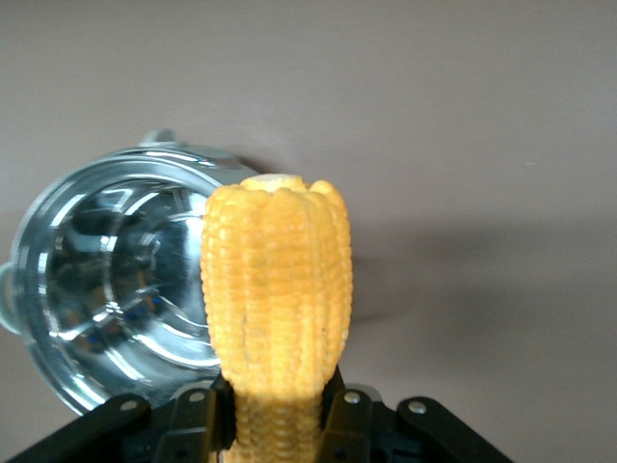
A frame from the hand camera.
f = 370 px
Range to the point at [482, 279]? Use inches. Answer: It's roughly 14.9 in from the lens.
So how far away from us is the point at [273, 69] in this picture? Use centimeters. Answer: Depth: 37.9 cm.
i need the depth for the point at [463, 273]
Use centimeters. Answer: Roughly 37.9 cm.
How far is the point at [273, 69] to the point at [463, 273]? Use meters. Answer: Roughly 0.284 m.
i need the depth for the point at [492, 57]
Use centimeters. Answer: 34.7 cm.
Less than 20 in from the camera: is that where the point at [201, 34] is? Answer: Yes
